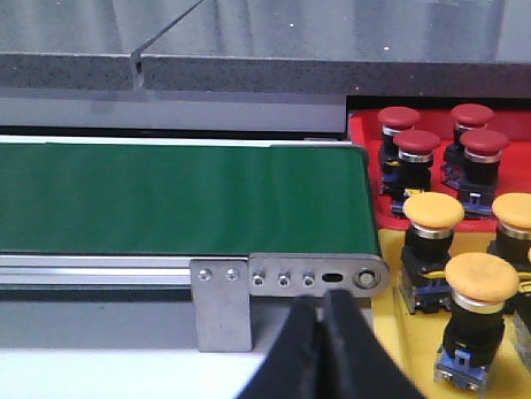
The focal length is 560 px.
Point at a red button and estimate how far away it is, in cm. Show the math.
Location: (397, 117)
Edge pixels: (377, 117), (420, 117)
Apparent size = 420 - 377 = 43 px
Actual size ≈ 3.7 cm
Distance from the camera = focal length * actual size / apparent size = 560 * 3.7 / 43 = 48.2 cm
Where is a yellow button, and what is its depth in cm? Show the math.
Location: (481, 276)
Edge pixels: (446, 277), (517, 277)
Apparent size = 517 - 446 = 71 px
Actual size ≈ 3.6 cm
Distance from the camera = focal length * actual size / apparent size = 560 * 3.6 / 71 = 28.4 cm
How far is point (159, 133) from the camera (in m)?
0.650
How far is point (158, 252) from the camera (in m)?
0.324
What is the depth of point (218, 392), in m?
0.323
